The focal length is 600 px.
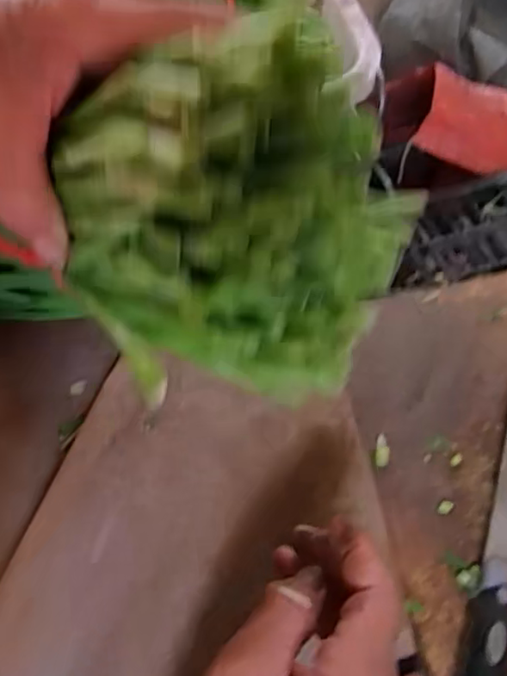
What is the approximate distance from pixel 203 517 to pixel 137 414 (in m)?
0.063

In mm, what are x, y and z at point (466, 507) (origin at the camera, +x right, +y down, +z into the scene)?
(150, 120, 422)

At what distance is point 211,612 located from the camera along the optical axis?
28.0 centimetres

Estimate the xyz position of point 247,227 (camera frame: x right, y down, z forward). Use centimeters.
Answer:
(-0.2, -3.2, 17.2)

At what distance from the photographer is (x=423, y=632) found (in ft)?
1.254

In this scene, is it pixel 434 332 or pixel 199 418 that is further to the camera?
pixel 434 332

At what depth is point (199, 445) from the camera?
0.307m

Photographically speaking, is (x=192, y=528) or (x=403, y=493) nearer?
(x=192, y=528)

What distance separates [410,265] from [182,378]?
12.36 inches

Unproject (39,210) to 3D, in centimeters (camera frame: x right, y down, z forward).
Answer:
(-7.6, -4.5, 20.9)

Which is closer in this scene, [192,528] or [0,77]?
[0,77]

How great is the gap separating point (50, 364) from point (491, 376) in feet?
1.095

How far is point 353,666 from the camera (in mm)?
204

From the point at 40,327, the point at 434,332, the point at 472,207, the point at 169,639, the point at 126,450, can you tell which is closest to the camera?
the point at 169,639

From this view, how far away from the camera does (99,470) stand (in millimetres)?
288

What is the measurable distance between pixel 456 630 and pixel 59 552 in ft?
0.864

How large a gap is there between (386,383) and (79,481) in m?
0.270

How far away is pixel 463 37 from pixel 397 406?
0.518 metres

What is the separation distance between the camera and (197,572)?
0.920 feet

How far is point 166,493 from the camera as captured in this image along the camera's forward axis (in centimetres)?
29.1

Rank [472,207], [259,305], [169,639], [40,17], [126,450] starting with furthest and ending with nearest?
[472,207] → [126,450] → [169,639] → [40,17] → [259,305]

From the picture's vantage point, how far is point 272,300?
183 millimetres

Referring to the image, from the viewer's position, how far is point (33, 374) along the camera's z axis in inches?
12.98
